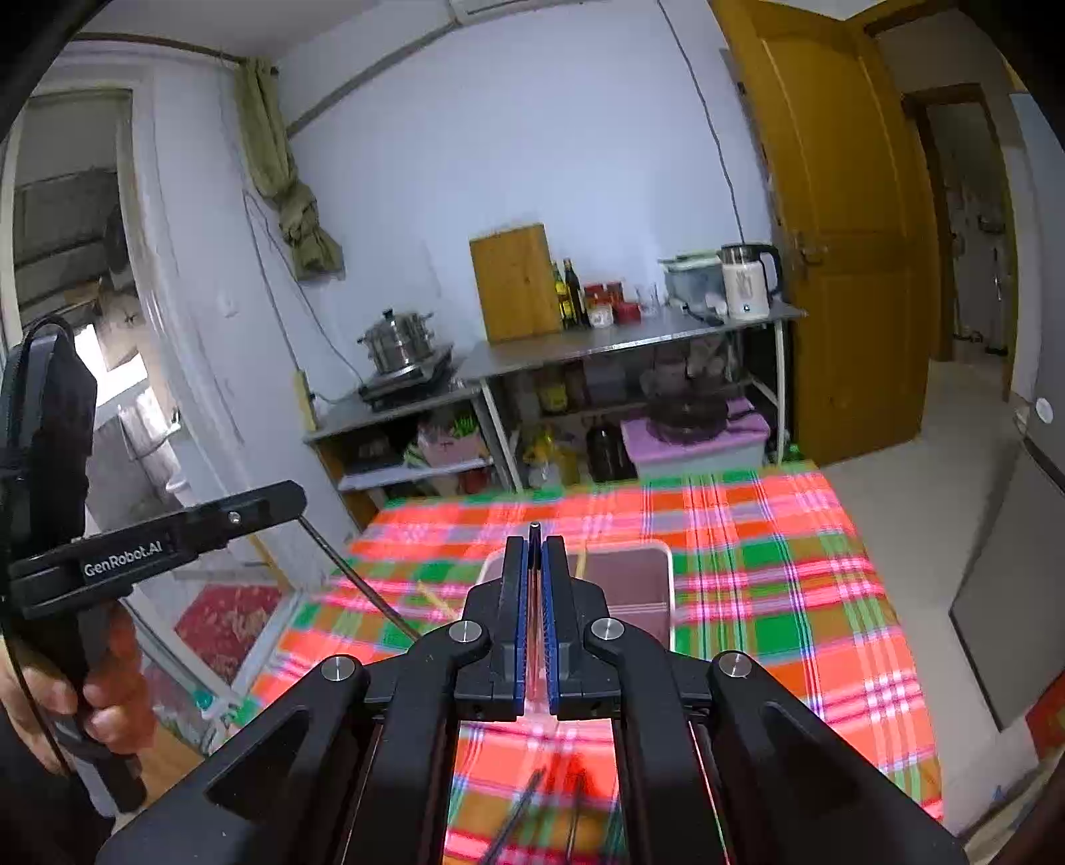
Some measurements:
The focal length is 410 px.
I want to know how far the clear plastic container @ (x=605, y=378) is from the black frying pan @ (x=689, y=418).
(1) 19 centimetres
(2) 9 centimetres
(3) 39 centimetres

3

